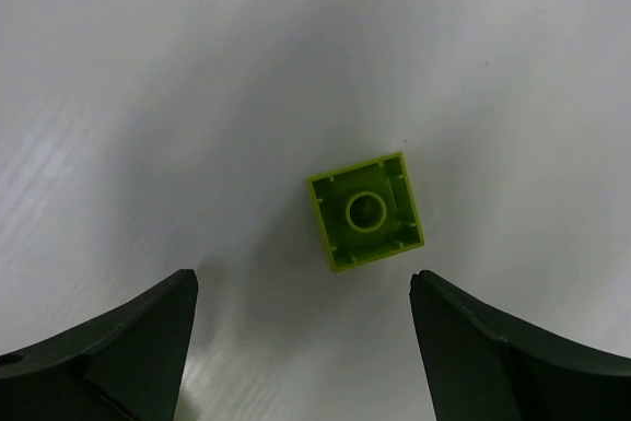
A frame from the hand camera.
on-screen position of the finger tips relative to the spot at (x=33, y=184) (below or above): Below.
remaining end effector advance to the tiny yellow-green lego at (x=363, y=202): 1.5 centimeters.
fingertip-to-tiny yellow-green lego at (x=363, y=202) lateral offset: Right: 2.0 centimeters.
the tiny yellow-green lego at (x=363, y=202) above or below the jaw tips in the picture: Above.
